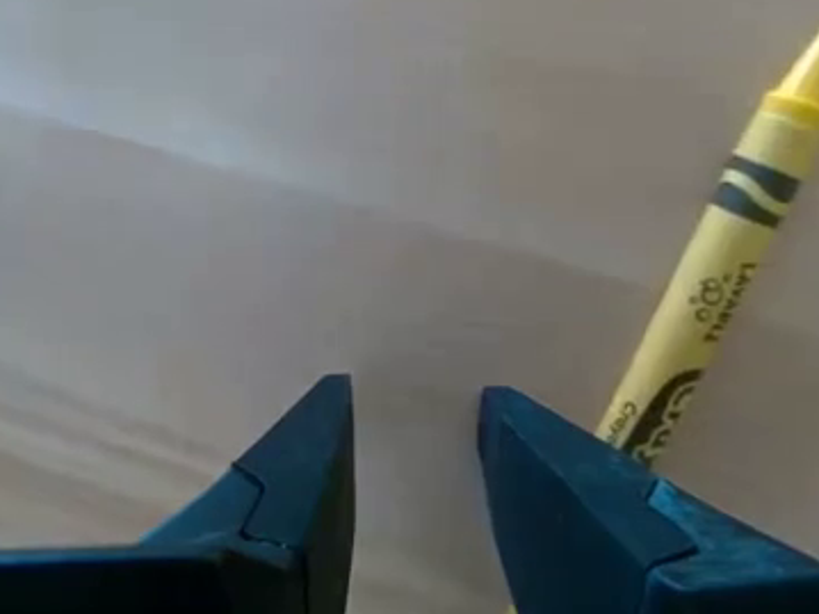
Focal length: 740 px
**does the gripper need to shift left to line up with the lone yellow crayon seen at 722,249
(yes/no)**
no

